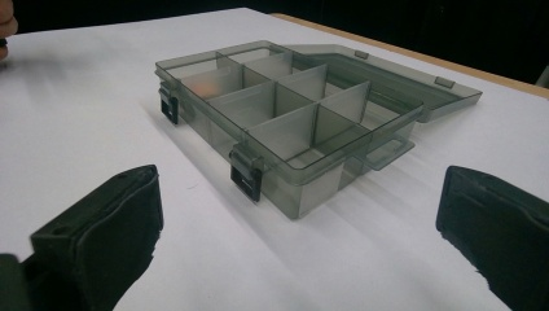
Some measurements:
| sensor-to-pixel (62, 140) distance | 23 centimeters |
| sensor-to-pixel (383, 82) distance | 32 centimeters |
| sensor-to-pixel (44, 277) distance | 5 centimeters |
| sensor-to-pixel (433, 148) distance | 23 centimeters |
| sensor-to-pixel (452, 274) distance | 15 centimeters |
| sensor-to-pixel (336, 161) distance | 15 centimeters |
| pixel (336, 201) distance from lens | 18 centimeters |
| straight-line distance pixel (383, 82) to pixel (452, 274) | 23 centimeters |
